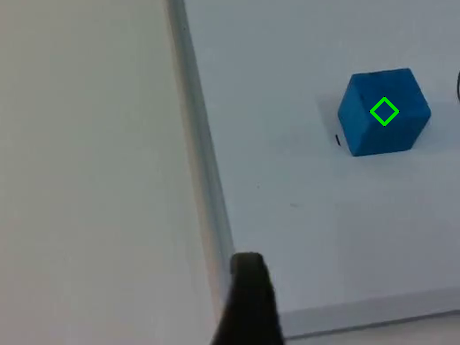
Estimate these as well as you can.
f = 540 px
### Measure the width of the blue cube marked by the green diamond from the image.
about 7.4cm

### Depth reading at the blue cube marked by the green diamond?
about 41.3cm

